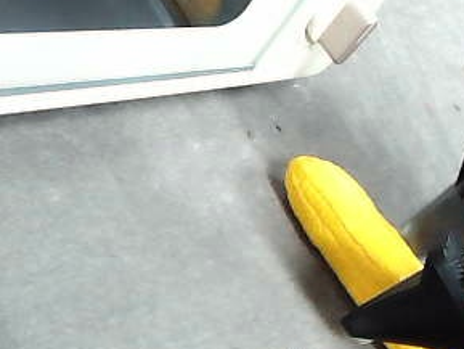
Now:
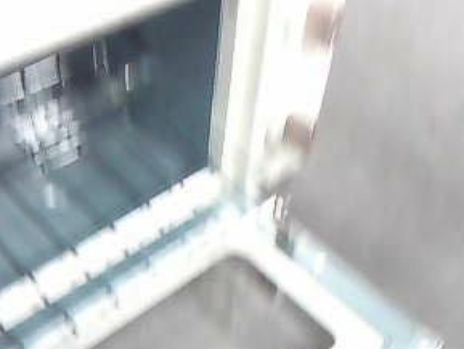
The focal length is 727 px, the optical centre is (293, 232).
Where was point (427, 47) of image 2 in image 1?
[436, 33]
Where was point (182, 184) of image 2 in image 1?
[207, 31]
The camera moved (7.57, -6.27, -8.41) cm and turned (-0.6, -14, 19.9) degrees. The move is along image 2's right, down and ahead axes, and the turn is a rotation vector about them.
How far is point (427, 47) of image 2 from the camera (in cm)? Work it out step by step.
In image 1: (436, 33)
Lens distortion: small
With the camera's turn undone = (436, 33) rotated by (0.6, 14, -19.9) degrees = (544, -61)
Shift in x = 544 - 427 = 117 px
Pixels from centre = 544 - 293 = 251 px
Depth = (focal length * move right - pixels from centre * move ahead) / shift = (727 * 7.57 - 251 * (-8.41)) / 117 = (5503.39 - (-2110.91)) / 117 = 7614.3 / 117 = 65.1 cm
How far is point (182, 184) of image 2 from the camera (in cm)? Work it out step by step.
In image 1: (207, 31)
Lens distortion: small
With the camera's turn undone = (207, 31) rotated by (0.6, 14, -19.9) degrees = (318, 36)
Shift in y = 36 - 184 = -148 px
Pixels from centre = 36 - 232 = -196 px
Depth = (focal length * move down - pixels from centre * move ahead) / shift = (727 * (-6.27) - (-196) * (-8.41)) / (-148) = (-4558.29 - 1648.36) / (-148) = -6206.65 / (-148) = 41.9 cm
